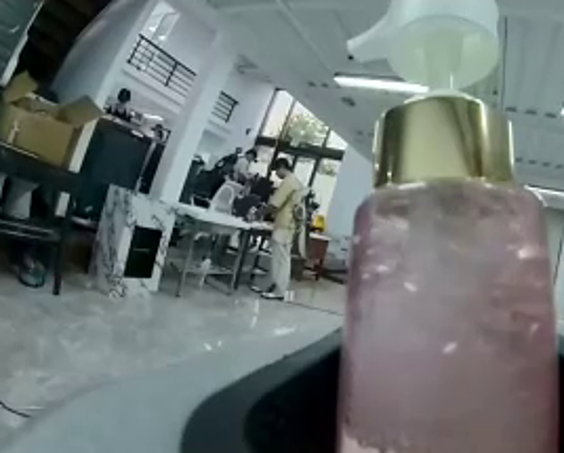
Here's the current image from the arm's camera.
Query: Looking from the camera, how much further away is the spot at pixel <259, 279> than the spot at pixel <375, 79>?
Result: About 196 cm.
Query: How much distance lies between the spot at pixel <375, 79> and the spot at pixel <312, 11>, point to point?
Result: About 94 cm.
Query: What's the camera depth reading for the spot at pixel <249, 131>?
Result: About 789 cm.
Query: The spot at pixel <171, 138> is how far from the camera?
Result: About 354 cm.
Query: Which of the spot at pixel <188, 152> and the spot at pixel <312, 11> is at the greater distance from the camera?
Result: The spot at pixel <188, 152>.
